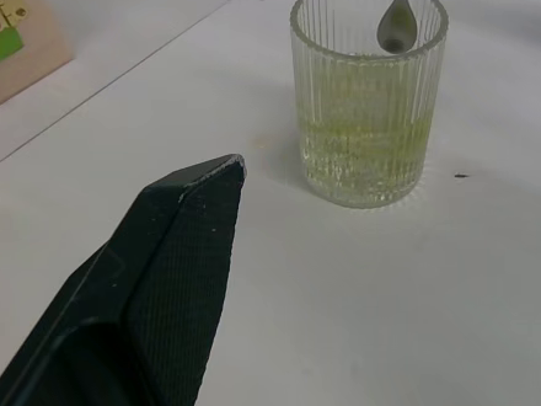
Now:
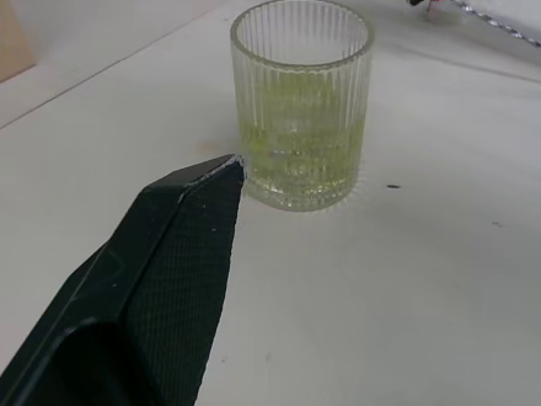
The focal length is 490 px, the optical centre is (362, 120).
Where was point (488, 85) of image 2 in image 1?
out of view
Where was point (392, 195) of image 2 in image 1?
[462, 185]
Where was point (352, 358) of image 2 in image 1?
[442, 372]
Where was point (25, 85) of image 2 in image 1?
[64, 81]
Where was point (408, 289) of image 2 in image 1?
[492, 292]
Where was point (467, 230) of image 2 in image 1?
out of view
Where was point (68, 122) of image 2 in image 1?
[112, 119]
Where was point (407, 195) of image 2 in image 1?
[477, 185]
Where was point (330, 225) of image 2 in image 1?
[399, 223]
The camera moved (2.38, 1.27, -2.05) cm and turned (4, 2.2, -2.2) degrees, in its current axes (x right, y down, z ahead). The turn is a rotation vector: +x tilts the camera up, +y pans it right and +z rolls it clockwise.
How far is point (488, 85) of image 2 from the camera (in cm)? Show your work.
Same point in image 1: out of view, so can't triangulate
Depth by eye ≈ 37.2 cm
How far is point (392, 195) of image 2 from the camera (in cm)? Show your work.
Same point in image 1: (462, 185)
Lens distortion: small
Without the rotation = (462, 185) rotated by (-4, -2.2, 2.2) degrees = (440, 223)
Disparity in x = 440 - 392 = 48 px
Pixels from centre = 440 - 362 = 78 px
Depth = (focal length × move right - pixels from centre × move ahead) / disparity = (490 × 2.38 - 78 × (-2.05)) / 48 = (1166.2 - (-159.9)) / 48 = 1326.1 / 48 = 27.6 cm
